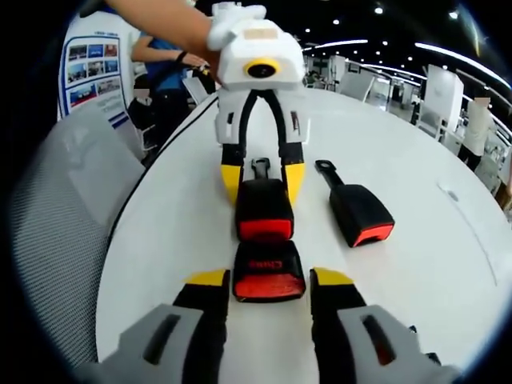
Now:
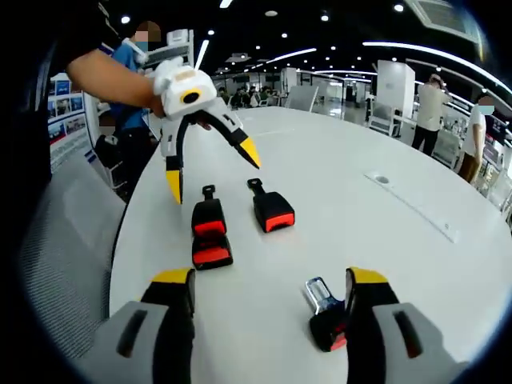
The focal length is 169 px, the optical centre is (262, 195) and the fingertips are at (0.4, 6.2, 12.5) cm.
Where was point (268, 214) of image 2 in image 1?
[360, 222]
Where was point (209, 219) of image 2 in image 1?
[267, 215]
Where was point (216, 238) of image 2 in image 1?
[278, 247]
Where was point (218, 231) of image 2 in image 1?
[281, 236]
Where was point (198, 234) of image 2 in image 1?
[246, 236]
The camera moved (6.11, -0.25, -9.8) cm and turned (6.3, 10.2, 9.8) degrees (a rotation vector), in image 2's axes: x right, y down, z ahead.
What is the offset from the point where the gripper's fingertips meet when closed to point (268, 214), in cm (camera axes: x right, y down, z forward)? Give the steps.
In image 1: (360, 222)
Lens distortion: too large to triangulate
Depth by eye ≈ 23.8 cm
Right of the camera = (x - centre x) × depth / focal length = (268 - 262) × 23.8 / 169 = 0.8 cm
Down from the camera = (y - centre y) × depth / focal length = (214 - 195) × 23.8 / 169 = 2.7 cm
From the fingertips = (right, down, depth) - fingertips = (0.8, 2.7, 23.8) - (0.4, 6.2, 12.5) = (0.4, -3.5, 11.3) cm
Between the fingers? no
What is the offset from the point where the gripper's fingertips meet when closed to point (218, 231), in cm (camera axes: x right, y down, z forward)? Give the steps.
In image 1: (281, 236)
Lens distortion: small
Without the rotation = (281, 236) rotated by (-6.3, -10.2, -9.8) degrees = (260, 254)
Parallax in x = 260 - 218 = 42 px
Pixels from centre = 260 - 262 = -2 px
Depth = (focal length × move right - pixels from centre × move ahead) / parallax = (169 × 6.11 - (-2) × (-9.8)) / 42 = (1032.59 - 19.6) / 42 = 1012.99 / 42 = 24.1 cm
Right of the camera ≈ -6.6 cm
Down from the camera ≈ 5.3 cm
From the fingertips = (right, down, depth) - fingertips = (-6.6, 5.3, 24.1) - (0.4, 6.2, 12.5) = (-7.0, -0.9, 11.6) cm
Between the fingers? no
